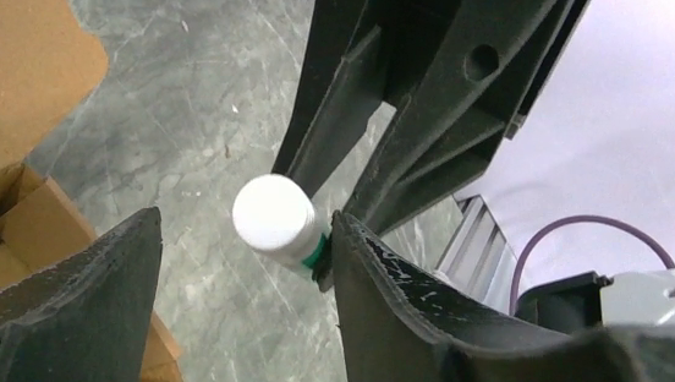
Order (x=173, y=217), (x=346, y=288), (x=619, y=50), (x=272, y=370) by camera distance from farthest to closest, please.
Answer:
(x=619, y=50)
(x=272, y=370)
(x=173, y=217)
(x=346, y=288)

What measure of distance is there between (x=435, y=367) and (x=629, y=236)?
630mm

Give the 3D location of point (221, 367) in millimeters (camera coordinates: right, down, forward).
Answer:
(-63, 95, 285)

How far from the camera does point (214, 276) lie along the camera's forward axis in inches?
11.85

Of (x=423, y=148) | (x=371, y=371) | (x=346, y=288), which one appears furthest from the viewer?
(x=423, y=148)

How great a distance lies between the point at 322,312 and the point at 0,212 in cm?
21.9

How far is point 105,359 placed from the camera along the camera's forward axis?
3.69 inches

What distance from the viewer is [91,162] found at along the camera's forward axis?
259mm

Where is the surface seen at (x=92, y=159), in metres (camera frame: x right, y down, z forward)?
(-0.128, -0.016, 0.260)

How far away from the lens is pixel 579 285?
356 mm

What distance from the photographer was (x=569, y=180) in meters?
0.614

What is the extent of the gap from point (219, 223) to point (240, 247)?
0.81 inches

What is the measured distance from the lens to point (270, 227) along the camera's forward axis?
5.19 inches

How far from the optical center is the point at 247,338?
0.306 meters

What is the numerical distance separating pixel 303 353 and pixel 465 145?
21.3cm

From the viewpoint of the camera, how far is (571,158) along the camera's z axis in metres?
0.602

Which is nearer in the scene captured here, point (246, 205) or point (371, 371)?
point (371, 371)

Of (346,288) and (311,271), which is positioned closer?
(346,288)

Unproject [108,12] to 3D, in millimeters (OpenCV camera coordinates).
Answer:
(-139, -108, 300)

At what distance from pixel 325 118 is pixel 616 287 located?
0.257 metres

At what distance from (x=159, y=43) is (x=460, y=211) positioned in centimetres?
40.9

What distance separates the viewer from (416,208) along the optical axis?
0.183 meters

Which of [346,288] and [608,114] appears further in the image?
[608,114]
